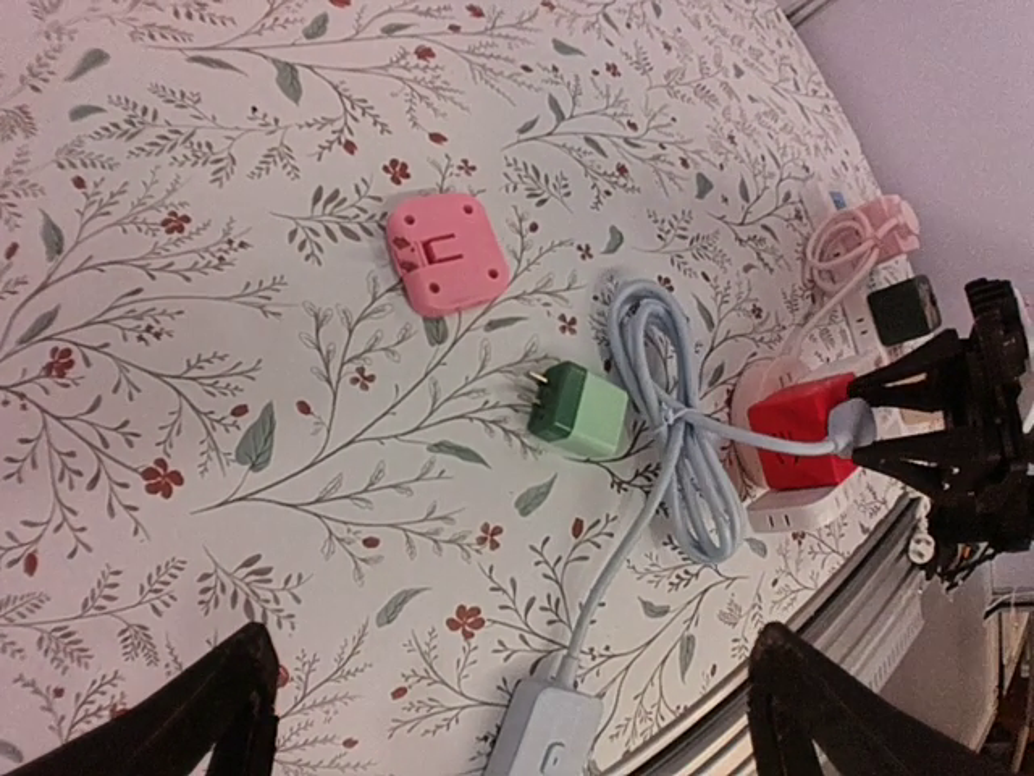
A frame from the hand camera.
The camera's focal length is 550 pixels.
Going straight from the green plug at column 579, row 408 to the white plug at column 551, row 723 covers seventeen centimetres.
A gripper closing on the green plug at column 579, row 408 needs an opening of about five centimetres.
From the lens, the white plug at column 551, row 723 is about twenty-four centimetres away.
